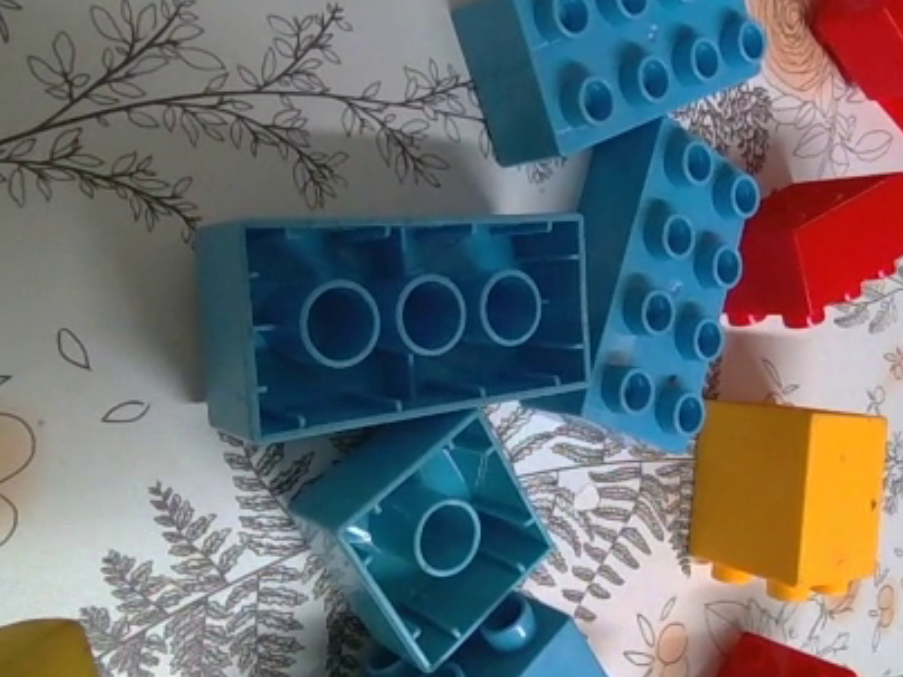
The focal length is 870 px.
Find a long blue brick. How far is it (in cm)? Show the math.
Pixel: (336, 322)
Endpoints: (203, 333), (585, 311)
Size in pixels = √((585 − 203)² + (333 − 311)²) = 383 px
True size ≈ 6.5 cm
Depth = focal length × true size ÷ size in pixels = 870 × 6.5 ÷ 383 = 14.8 cm
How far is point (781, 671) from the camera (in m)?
0.21
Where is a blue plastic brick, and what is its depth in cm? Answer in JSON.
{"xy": [580, 54], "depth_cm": 16.1}
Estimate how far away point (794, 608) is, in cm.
24.1
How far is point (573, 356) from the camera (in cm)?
15.8
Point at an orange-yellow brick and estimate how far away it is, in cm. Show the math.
Pixel: (787, 477)
Endpoints: (779, 595), (795, 408)
Size in pixels = √((795 − 779)² + (595 − 408)²) = 188 px
True size ≈ 4.3 cm
Depth = focal length × true size ÷ size in pixels = 870 × 4.3 ÷ 188 = 19.9 cm
